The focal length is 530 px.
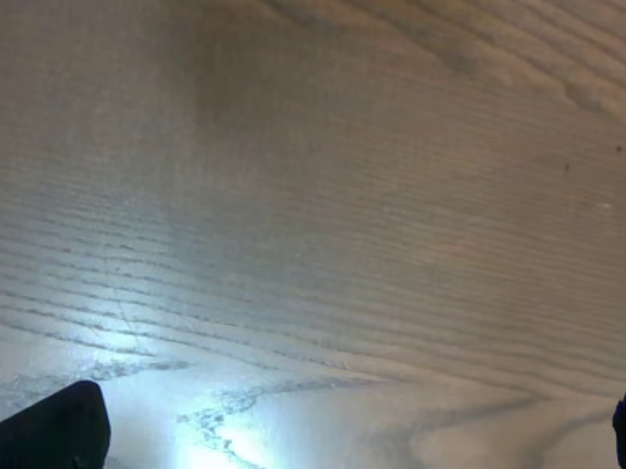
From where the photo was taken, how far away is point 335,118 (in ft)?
0.916

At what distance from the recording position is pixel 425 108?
0.943ft

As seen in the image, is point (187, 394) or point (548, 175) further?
point (548, 175)

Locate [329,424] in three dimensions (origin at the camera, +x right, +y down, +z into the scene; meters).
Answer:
(0.010, 0.109, 0.306)

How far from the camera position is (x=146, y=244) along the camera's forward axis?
272 millimetres

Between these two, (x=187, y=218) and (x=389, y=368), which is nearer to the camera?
(x=187, y=218)

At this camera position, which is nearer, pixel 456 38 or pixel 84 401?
pixel 84 401

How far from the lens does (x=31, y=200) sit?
259mm

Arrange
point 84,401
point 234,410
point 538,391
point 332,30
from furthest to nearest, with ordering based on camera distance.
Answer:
point 538,391 > point 234,410 > point 332,30 > point 84,401

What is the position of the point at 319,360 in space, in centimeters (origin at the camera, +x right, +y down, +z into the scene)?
(0.4, 7.0, 29.9)

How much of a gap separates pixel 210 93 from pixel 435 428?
23.3cm

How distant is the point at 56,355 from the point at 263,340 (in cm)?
10.2

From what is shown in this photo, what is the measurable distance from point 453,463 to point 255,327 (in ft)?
0.509

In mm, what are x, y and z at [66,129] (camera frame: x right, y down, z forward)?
(-115, -49, 257)

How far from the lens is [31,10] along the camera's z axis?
246mm

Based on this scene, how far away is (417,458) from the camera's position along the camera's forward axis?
0.321m

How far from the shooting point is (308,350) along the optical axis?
0.974 feet

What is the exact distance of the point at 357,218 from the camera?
0.952 ft

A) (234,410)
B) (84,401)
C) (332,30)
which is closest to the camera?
(84,401)

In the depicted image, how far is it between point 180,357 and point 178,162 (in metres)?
0.101

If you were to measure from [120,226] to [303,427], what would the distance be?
14.8 cm

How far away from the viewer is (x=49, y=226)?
26.2 centimetres

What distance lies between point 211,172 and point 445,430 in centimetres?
20.8
